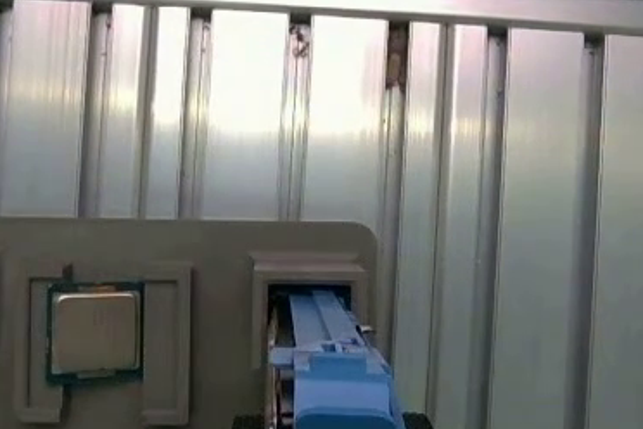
What width must the gripper clear to close on the little CPU chip? Roughly is fine. Tell me briefly.
Something like 0.03 m.

Report the depth value at the little CPU chip. Roughly is fine. Tell me briefly.
The depth is 0.25 m.

